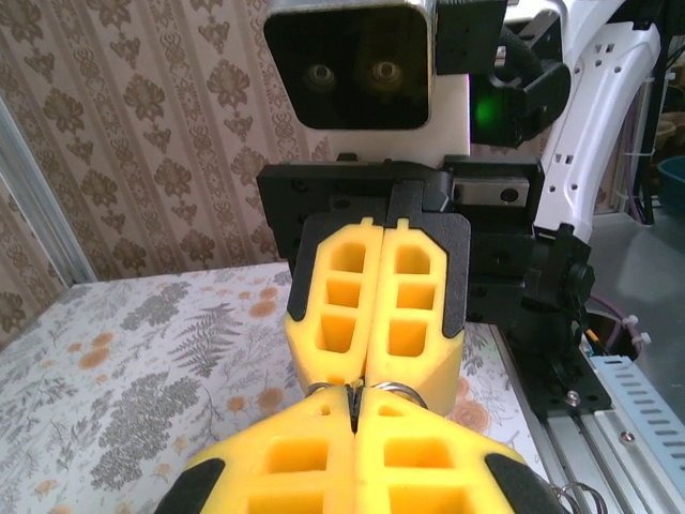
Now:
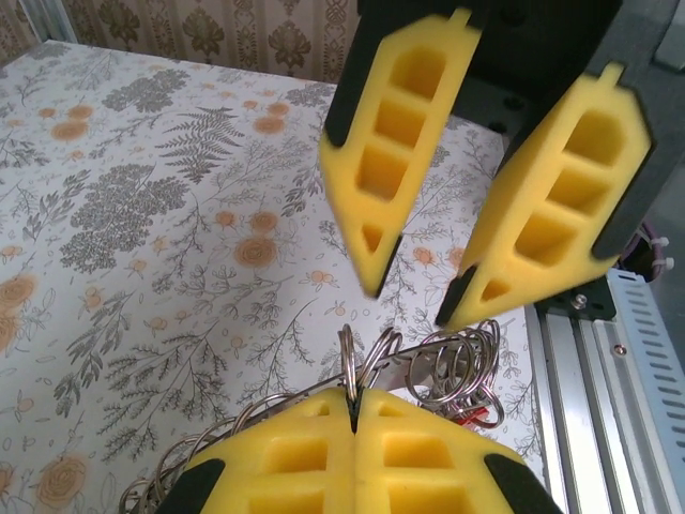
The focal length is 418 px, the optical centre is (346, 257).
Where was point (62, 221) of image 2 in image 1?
[91, 444]
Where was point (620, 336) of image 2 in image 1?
[624, 422]
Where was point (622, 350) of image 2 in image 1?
[629, 437]
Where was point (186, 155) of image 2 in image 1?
[195, 354]
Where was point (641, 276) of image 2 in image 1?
[626, 357]
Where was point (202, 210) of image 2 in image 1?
[215, 401]
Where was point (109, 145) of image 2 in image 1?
[128, 362]
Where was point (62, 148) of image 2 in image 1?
[88, 375]
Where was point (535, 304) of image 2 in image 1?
[534, 411]
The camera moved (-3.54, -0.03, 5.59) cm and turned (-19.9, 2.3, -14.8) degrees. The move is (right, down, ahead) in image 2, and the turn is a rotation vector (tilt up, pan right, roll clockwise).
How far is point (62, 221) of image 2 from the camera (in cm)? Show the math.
Same point in image 1: (91, 444)
Lens distortion: small
Corrected for the turn = (91, 444) rotated by (19.9, -2.3, 14.8) degrees = (64, 223)
Parallax in x = 64 - 62 = 2 px, too small to triangulate
Depth by eye ≈ 40.4 cm
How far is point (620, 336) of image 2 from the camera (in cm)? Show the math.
Same point in image 1: (624, 422)
Lens distortion: small
Corrected for the turn = (624, 422) rotated by (19.9, -2.3, 14.8) degrees = (549, 323)
Parallax in x = 549 - 620 = -71 px
Pixels from centre = 549 - 346 = 203 px
Depth = (focal length · move right - pixels from centre · move ahead) / parallax = (418 · (-3.54) - 203 · 5.59) / (-71) = (-1479.72 - 1134.77) / (-71) = -2614.49 / (-71) = 36.8 cm
